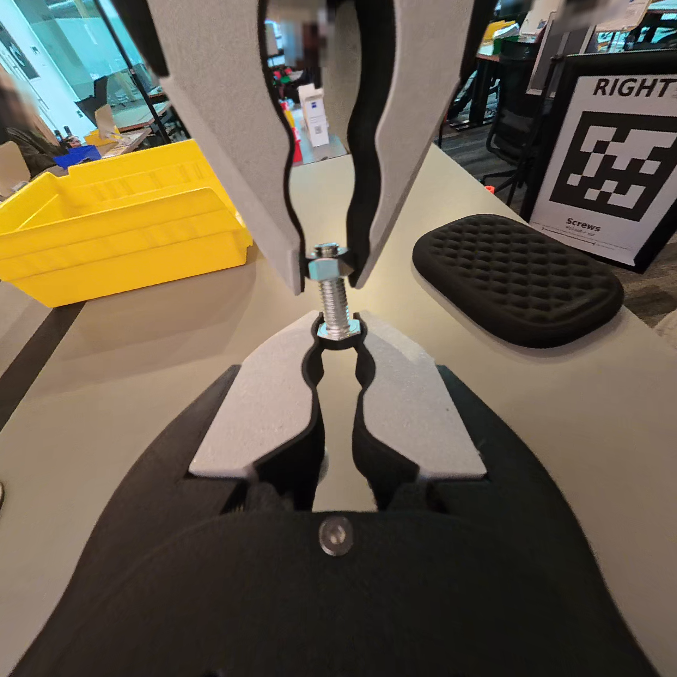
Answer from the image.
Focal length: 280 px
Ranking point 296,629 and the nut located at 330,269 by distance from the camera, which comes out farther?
The nut located at 330,269.
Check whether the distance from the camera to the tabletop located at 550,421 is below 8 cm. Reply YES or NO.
NO.
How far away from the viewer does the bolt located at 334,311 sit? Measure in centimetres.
10.3 cm.
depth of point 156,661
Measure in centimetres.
3.7 cm.
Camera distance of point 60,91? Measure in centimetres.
478.3 cm.
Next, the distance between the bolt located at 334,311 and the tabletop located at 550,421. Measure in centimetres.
18.8 cm.
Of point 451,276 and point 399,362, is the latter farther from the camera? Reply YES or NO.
NO.
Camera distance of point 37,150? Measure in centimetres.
248.3 cm.
